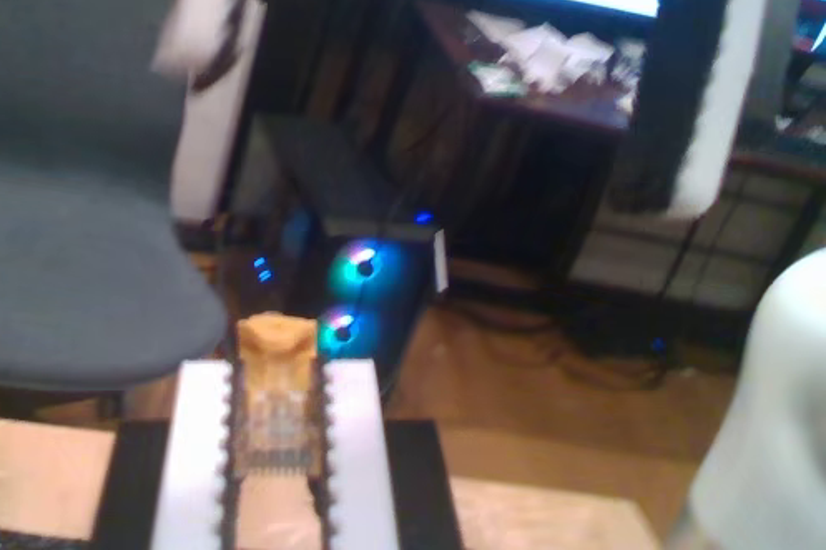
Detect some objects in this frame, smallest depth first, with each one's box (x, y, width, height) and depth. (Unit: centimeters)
1. black computer tower: [233, 115, 206, 274]; 170.1 cm
2. crumpled white paper: [469, 12, 146, 81]; 191.7 cm

